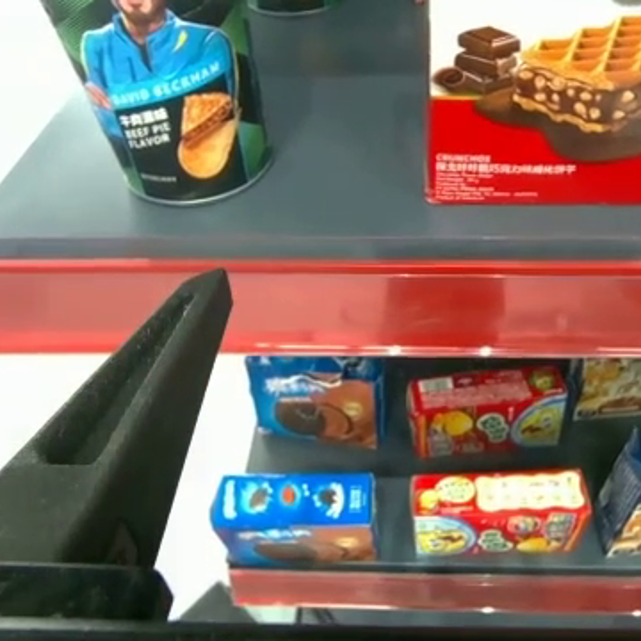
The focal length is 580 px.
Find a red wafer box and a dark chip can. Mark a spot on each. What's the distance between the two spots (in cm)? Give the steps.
Red wafer box: pixel (568, 98), depth ~ 20.7 cm
Dark chip can: pixel (177, 89), depth ~ 21.8 cm
Gap in the image plane ~ 14.4 cm
Depth gap = 21.8 - 20.7 = 1.1 cm
Straight-line distance = sqrt(gap in the image plane**2 + depth gap**2) = sqrt(14.4**2 + 1.1**2) = 14.4 cm
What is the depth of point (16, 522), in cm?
7.0
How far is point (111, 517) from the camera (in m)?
0.078
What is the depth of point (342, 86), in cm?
31.1
